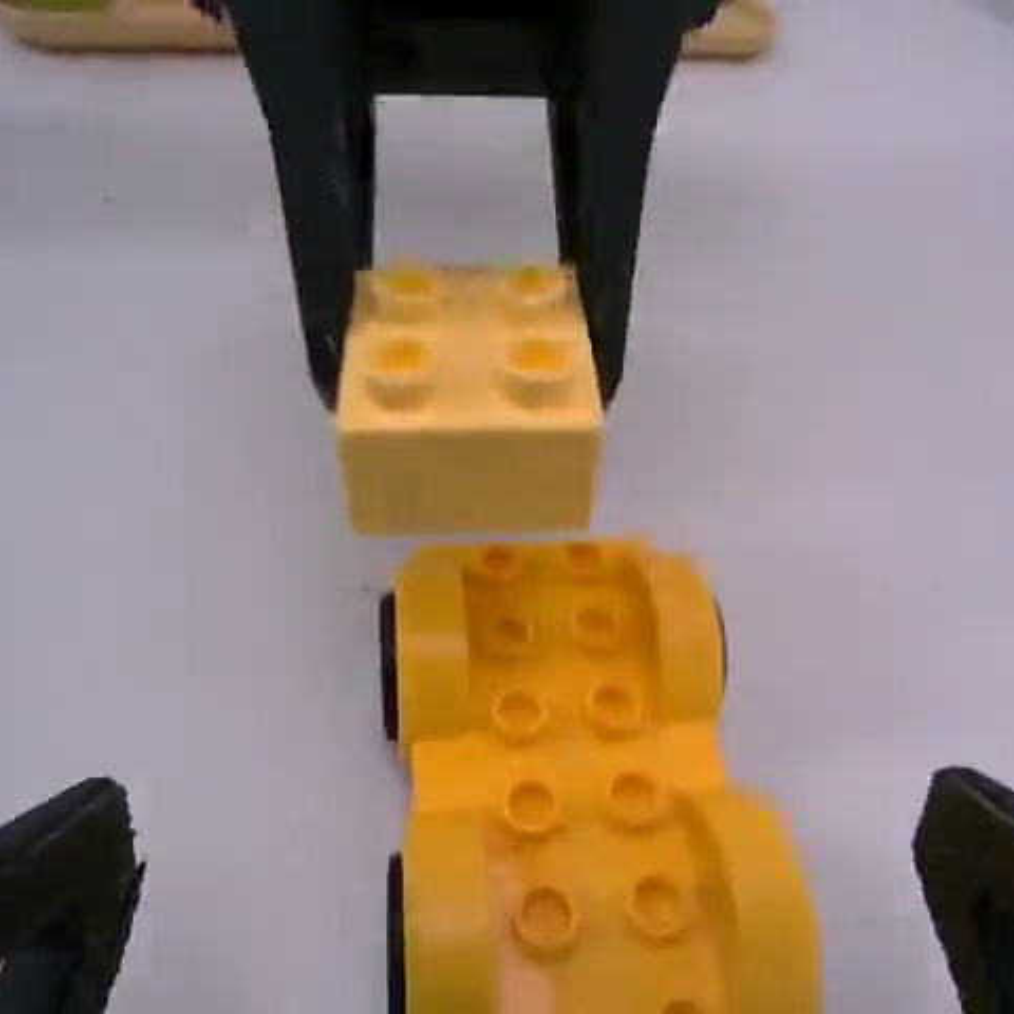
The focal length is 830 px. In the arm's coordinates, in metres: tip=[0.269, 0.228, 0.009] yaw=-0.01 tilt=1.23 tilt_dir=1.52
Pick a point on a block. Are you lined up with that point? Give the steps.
Block: at (467, 417)
Going straight down, the gripper lands at: (513, 905)
Offset right in the image ≈ -0.010 m
Offset up in the image ≈ 0.037 m
Image right, in the arm's axes = (cos(yaw), sin(yaw)) = (cos(-0.01), sin(-0.01)) = (1.000, -0.010)
Image up, in the arm's axes = (-sin(yaw), cos(yaw)) = (0.010, 1.000)
Move = offset right × image right + offset up × image up = -0.010 × (1.000, -0.010) + 0.037 × (0.010, 1.000) = (-0.010, 0.037) m
Goal = tip + move = (0.269, 0.228) + (-0.010, 0.037) = (0.259, 0.265) m
Distance to move = √((-0.010)² + 0.037²) = 0.038 m
Lined up (within 0.02 m)? 0.038 ≥ 0.02, so no
